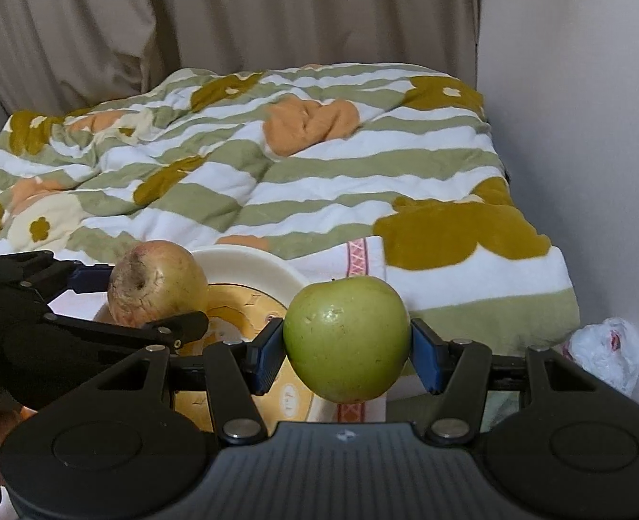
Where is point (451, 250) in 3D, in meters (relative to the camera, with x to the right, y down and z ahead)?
(0.151, -0.010, 0.386)

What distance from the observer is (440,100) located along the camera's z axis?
78.2 centimetres

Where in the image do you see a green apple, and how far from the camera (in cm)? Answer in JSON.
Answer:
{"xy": [347, 338], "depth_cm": 11.7}

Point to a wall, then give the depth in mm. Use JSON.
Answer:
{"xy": [601, 115], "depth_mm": 429}

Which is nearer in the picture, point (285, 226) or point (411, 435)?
point (411, 435)

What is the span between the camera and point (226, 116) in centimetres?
87.8

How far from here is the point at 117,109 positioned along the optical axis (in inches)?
39.64

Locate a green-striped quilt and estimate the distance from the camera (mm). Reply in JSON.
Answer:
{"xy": [244, 171], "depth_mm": 677}

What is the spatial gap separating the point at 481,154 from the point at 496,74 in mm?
452

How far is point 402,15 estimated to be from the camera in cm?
101.4

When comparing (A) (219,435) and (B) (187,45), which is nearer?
(A) (219,435)

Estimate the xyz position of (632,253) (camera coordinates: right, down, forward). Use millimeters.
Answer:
(496, -3, 401)

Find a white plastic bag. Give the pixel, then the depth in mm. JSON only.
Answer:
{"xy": [606, 353], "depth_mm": 418}

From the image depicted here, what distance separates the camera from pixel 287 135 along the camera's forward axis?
73.1 centimetres

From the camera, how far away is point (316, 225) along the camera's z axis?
51.9cm

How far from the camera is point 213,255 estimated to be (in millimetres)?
273

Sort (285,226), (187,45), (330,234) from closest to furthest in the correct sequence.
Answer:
(330,234) < (285,226) < (187,45)

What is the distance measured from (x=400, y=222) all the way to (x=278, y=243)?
6.88 inches

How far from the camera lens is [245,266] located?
0.269 metres

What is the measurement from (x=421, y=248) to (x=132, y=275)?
12.41 inches

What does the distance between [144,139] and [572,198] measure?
1.100 m
